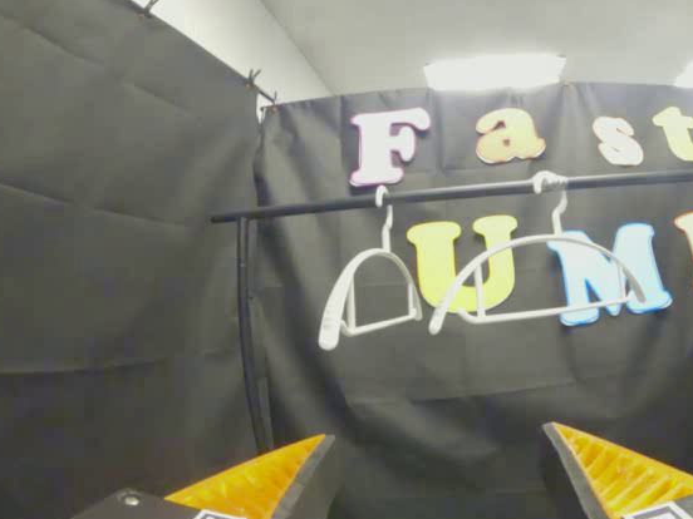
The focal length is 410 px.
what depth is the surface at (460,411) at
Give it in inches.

The camera is 39.8 in from the surface at (460,411).

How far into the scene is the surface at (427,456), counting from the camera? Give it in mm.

It's about 1001 mm away.

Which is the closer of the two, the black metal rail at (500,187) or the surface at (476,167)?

That's the black metal rail at (500,187).

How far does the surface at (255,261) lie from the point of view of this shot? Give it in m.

1.319 m or so.

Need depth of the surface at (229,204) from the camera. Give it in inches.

The surface at (229,204) sits about 51.6 in away.

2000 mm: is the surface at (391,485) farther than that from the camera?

No

